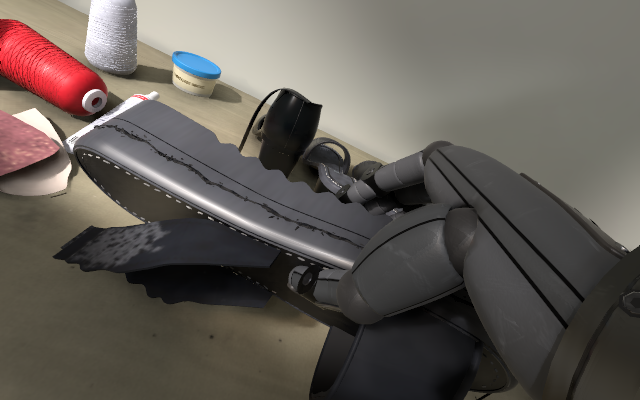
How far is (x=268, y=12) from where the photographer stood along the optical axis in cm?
54.0

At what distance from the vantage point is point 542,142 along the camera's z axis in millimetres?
640

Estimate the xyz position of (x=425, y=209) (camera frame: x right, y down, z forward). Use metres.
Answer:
(0.030, 0.003, 0.082)

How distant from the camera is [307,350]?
0.236 meters

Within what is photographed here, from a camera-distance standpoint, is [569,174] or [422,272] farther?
[569,174]

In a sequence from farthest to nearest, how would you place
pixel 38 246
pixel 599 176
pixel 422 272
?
pixel 599 176, pixel 38 246, pixel 422 272

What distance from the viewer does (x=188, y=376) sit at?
186 millimetres

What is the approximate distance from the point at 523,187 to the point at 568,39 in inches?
26.61

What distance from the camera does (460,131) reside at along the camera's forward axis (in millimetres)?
638

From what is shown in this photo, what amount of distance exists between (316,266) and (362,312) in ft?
0.117

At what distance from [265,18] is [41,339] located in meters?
0.569

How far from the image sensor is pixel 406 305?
0.084m

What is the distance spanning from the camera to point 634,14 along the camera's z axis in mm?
505

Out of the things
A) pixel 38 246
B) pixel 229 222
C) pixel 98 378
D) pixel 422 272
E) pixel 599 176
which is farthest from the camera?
pixel 599 176

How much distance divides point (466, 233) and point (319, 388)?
0.123m

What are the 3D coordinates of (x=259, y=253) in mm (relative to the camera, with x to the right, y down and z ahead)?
(-27, 24, 130)

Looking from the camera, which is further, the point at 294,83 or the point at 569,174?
the point at 569,174

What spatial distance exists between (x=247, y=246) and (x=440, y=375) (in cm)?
9.2

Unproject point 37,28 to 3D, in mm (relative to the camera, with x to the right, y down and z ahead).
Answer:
(-414, -251, 426)

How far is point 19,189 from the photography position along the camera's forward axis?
0.228m

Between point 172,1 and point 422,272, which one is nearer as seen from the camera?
point 422,272

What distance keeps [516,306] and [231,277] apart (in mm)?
162

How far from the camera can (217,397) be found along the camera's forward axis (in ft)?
0.606
